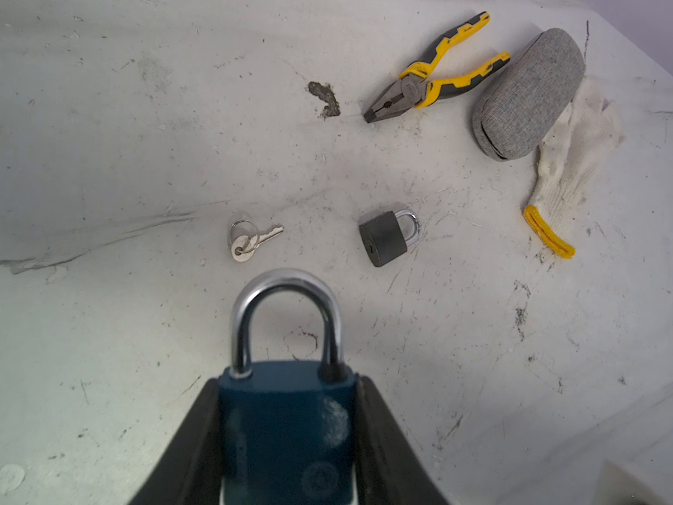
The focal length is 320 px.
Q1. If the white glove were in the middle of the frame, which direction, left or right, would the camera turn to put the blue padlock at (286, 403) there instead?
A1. left

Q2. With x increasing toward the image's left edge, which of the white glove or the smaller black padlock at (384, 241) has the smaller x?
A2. the white glove

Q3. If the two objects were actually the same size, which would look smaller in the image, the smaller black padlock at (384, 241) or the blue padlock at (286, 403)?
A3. the smaller black padlock

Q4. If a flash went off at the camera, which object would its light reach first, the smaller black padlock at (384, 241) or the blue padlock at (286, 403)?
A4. the blue padlock

